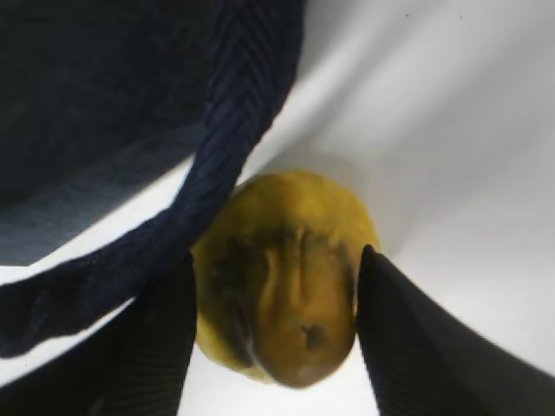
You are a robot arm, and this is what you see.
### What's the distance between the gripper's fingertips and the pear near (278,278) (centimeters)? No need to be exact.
1

